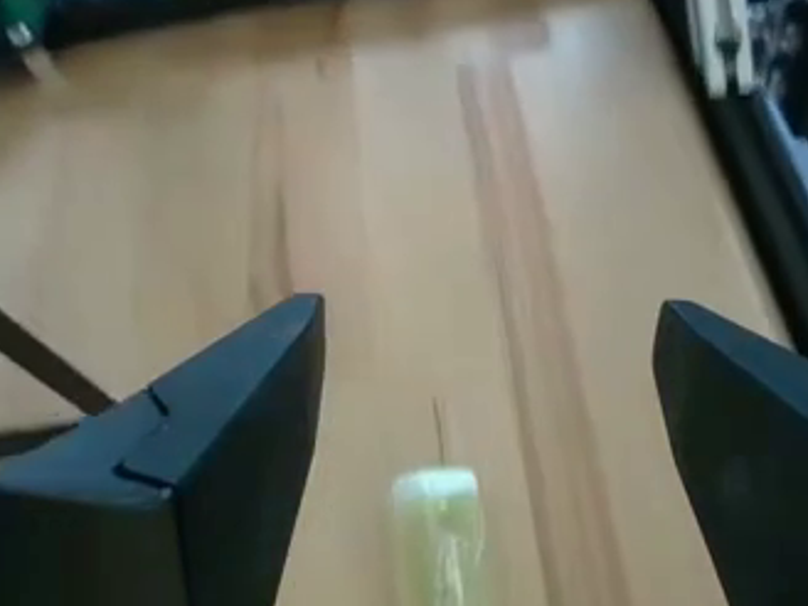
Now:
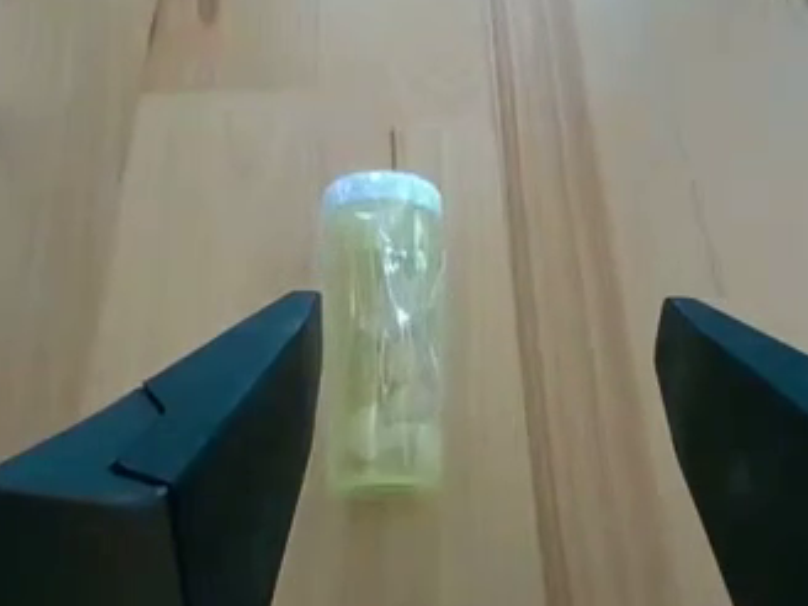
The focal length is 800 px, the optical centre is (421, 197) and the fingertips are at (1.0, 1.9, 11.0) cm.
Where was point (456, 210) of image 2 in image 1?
[487, 473]
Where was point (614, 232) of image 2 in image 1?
[606, 479]
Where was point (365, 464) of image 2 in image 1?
out of view
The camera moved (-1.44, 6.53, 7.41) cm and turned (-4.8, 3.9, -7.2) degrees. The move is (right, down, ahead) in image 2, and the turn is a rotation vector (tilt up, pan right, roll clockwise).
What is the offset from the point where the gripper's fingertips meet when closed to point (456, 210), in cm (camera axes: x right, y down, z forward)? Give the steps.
Match in image 1: (487, 473)
Lens distortion: small
Corrected for the turn = (487, 473) rotated by (4.8, -3.9, 7.2) degrees = (402, 402)
Parallax in y = 402 - 210 = 192 px
Pixels from centre = 402 - 197 = 205 px
Depth = (focal length * move down - pixels from centre * move ahead) / parallax = (800 * 6.53 - 205 * 7.41) / 192 = (5224 - 1519.05) / 192 = 3704.95 / 192 = 19.3 cm
Right of the camera = (x - centre x) * depth / focal length = (456 - 421) * 19.3 / 800 = 0.8 cm
Down from the camera = (y - centre y) * depth / focal length = (210 - 197) * 19.3 / 800 = 0.3 cm
Offset = (right, down, depth) - fingertips = (0.8, 0.3, 19.3) - (1.0, 1.9, 11.0) = (-0.2, -1.6, 8.3) cm
Would closing now pinch that exact spot? no
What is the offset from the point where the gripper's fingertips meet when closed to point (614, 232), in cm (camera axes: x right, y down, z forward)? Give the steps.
Match in image 1: (606, 479)
Lens distortion: small
Corrected for the turn = (606, 479) rotated by (4.8, -3.9, 7.2) degrees = (514, 420)
Parallax in y = 420 - 232 = 188 px
Pixels from centre = 420 - 197 = 223 px
Depth = (focal length * move down - pixels from centre * move ahead) / parallax = (800 * 6.53 - 223 * 7.41) / 188 = (5224 - 1652.43) / 188 = 3571.57 / 188 = 19.0 cm
Right of the camera = (x - centre x) * depth / focal length = (614 - 421) * 19.0 / 800 = 4.6 cm
Down from the camera = (y - centre y) * depth / focal length = (232 - 197) * 19.0 / 800 = 0.8 cm
Offset = (right, down, depth) - fingertips = (4.6, 0.8, 19.0) - (1.0, 1.9, 11.0) = (3.6, -1.1, 8.0) cm
Would closing now pinch that exact spot? no
